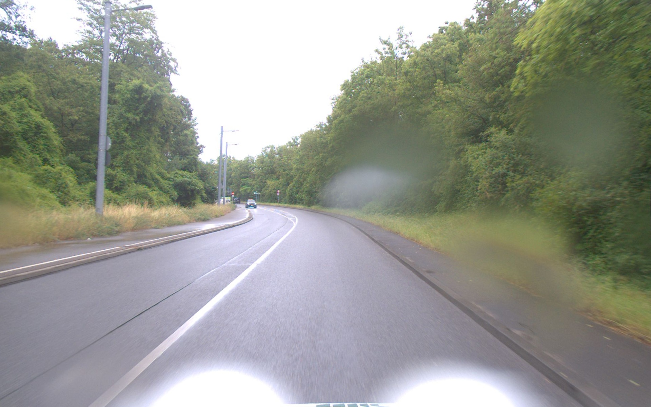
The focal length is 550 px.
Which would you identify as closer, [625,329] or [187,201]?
[625,329]

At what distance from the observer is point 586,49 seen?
27.3ft

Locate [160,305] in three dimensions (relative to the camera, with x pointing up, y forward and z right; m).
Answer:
(-1.47, 8.00, -2.49)

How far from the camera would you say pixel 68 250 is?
15011mm

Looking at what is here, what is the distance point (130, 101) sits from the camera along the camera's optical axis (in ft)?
128

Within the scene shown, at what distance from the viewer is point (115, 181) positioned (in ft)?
121

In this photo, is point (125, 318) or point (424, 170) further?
point (424, 170)

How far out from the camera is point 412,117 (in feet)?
134

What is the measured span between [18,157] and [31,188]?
7912 millimetres

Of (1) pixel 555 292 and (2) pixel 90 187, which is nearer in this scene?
(1) pixel 555 292

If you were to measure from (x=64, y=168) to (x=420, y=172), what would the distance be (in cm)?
2305

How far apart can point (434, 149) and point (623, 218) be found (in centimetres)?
2199

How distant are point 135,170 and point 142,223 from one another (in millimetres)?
15661

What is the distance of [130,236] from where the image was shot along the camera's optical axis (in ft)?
69.4

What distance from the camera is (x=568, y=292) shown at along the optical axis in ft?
25.8

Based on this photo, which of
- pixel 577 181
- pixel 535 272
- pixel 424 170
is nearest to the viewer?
pixel 535 272

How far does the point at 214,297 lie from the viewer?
341 inches

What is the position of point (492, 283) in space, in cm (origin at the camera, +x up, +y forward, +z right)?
(-141, 971, 287)

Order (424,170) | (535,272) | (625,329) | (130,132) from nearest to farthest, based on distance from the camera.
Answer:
1. (625,329)
2. (535,272)
3. (424,170)
4. (130,132)

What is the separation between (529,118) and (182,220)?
21003 mm

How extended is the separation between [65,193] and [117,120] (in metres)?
11.5

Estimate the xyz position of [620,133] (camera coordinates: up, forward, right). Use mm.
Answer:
(1592, 13751, 7275)

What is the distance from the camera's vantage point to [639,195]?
11404mm
